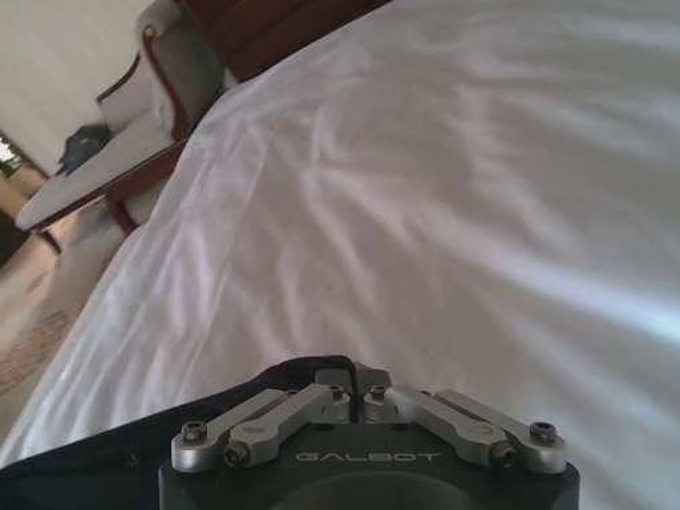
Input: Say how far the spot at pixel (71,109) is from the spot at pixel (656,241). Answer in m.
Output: 4.086 meters
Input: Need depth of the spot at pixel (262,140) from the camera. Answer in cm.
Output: 103.2 centimeters
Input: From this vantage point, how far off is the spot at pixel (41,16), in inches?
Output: 128.6 inches
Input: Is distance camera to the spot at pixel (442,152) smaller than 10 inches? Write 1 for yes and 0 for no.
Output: 0
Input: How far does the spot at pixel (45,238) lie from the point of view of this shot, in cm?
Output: 372.0 centimeters
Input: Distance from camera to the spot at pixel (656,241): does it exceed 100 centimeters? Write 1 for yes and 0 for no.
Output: 0
